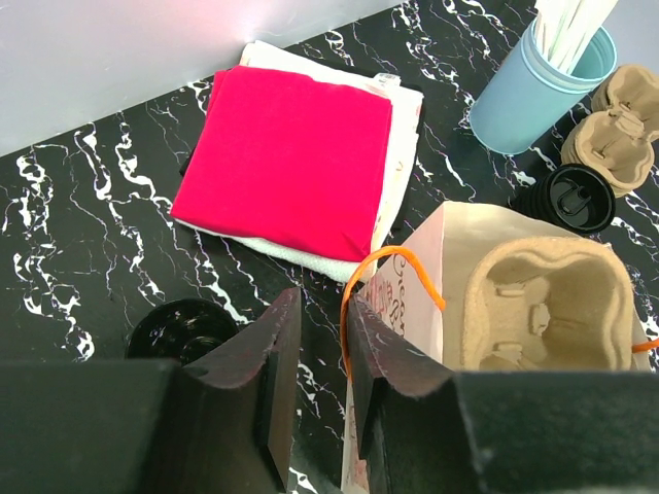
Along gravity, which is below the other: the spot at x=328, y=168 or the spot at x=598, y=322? The spot at x=328, y=168.
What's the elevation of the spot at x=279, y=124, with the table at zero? Approximately 5.7 centimeters.
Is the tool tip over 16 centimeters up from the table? Yep.
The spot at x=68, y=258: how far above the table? Approximately 0.0 centimeters.
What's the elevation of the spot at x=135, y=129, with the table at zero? Approximately 0.0 centimeters.
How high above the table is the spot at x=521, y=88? Approximately 10.8 centimeters.
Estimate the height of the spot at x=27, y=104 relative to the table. Approximately 6.0 centimeters.
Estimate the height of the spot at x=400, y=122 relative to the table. Approximately 4.5 centimeters.
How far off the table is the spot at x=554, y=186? Approximately 7.3 centimeters.
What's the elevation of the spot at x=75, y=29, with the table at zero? Approximately 12.7 centimeters.
